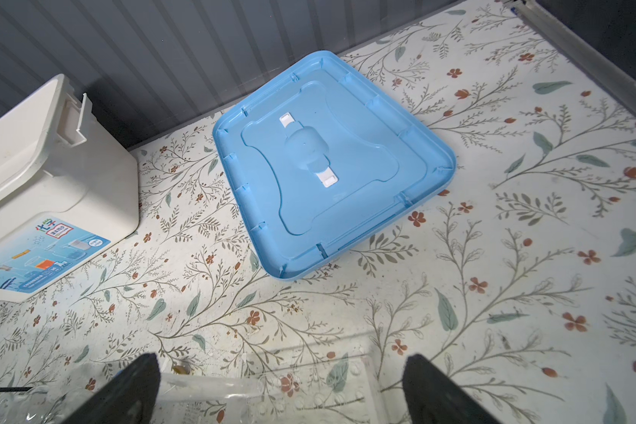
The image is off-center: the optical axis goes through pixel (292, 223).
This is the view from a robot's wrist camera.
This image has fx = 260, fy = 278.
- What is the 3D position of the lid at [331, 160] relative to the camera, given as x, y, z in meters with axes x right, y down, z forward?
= [0.068, -0.077, 0.346]
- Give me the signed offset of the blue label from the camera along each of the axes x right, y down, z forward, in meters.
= [-0.349, 0.035, 0.388]
